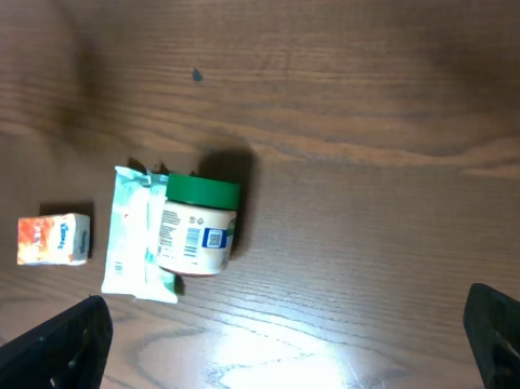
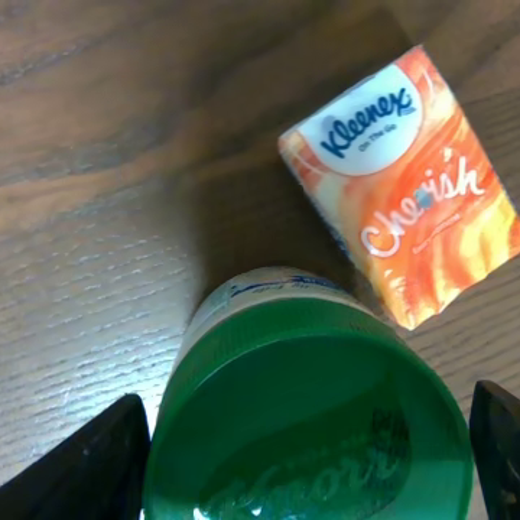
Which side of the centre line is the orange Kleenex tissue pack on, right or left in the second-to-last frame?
left
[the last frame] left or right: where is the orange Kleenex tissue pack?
right
